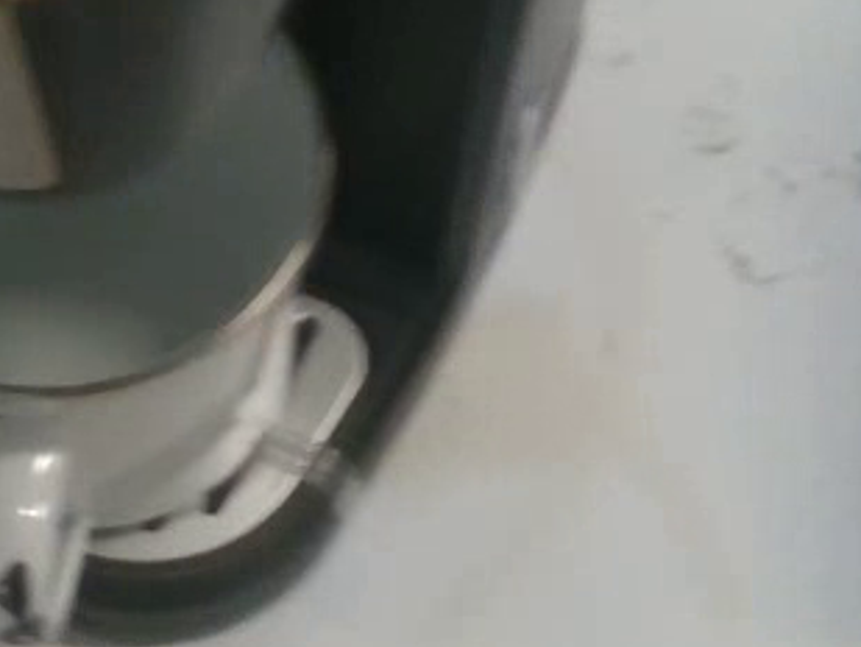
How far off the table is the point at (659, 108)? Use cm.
0.0
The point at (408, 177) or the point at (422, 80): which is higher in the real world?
point at (422, 80)
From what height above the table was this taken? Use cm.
33.2
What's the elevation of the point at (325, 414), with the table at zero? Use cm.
2.2
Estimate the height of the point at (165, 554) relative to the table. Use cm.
2.0
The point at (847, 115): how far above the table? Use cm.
0.0
